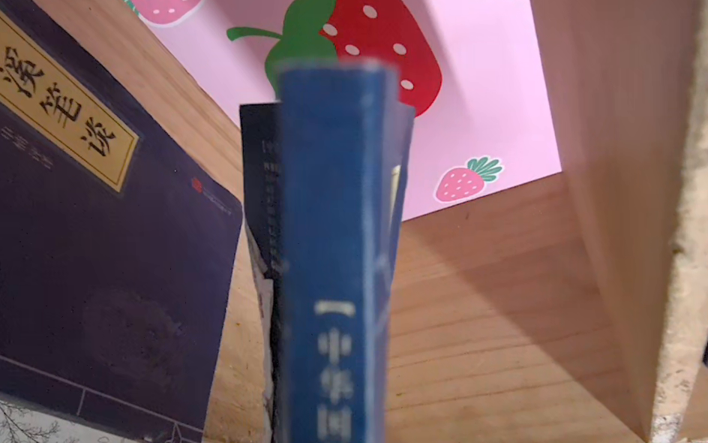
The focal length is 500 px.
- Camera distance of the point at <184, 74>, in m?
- 0.300 m
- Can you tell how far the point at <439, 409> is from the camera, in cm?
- 36.3 cm
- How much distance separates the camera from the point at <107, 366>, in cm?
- 18.7 cm
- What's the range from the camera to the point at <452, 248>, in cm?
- 42.5 cm
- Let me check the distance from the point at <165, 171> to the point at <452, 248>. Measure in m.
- 0.254 m
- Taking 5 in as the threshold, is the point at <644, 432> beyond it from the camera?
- yes
